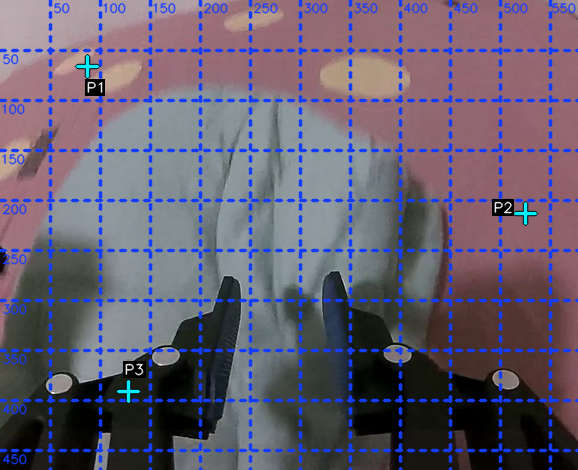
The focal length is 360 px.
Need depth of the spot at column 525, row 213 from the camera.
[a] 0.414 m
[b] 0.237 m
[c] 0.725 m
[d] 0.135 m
b
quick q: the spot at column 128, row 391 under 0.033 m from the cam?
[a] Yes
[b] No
b
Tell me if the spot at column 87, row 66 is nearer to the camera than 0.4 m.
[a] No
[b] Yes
a
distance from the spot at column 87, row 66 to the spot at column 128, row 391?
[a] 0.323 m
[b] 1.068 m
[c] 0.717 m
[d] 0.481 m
c
